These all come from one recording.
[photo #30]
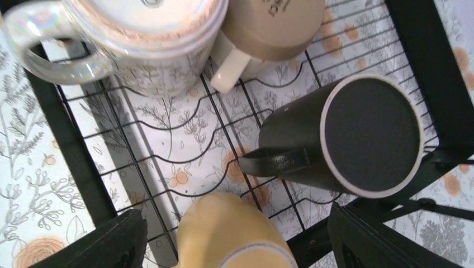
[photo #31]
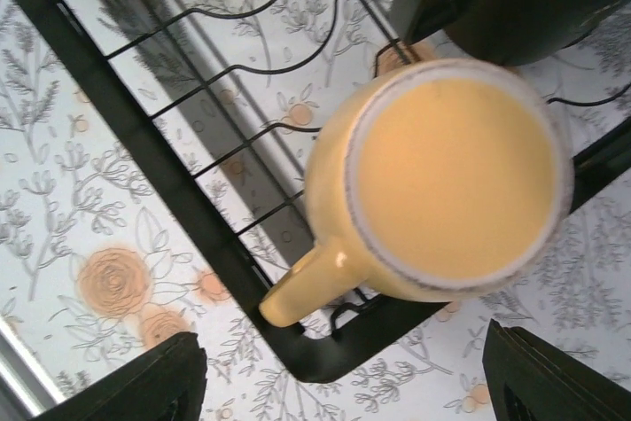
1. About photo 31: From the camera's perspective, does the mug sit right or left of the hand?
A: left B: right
B
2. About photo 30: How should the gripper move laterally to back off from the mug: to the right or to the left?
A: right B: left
B
